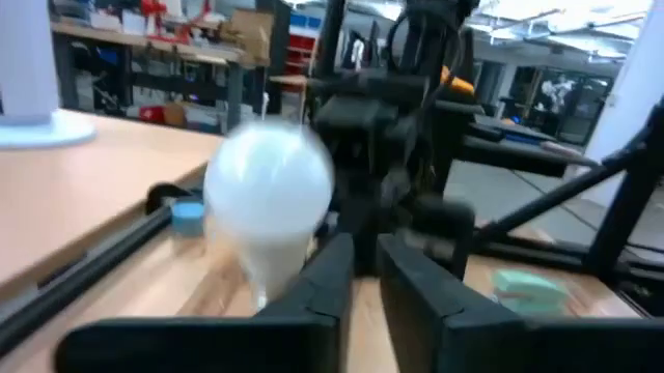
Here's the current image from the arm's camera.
**Question:** Quick one: depth of the bulb at (268,187)? Round it.
**Answer:** 14 centimetres

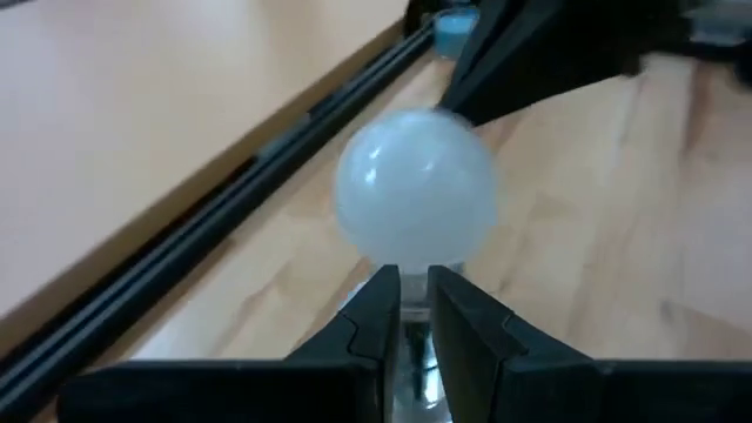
**Question:** Quick one: depth of the bulb at (416,182)? Round it.
**Answer:** 12 centimetres

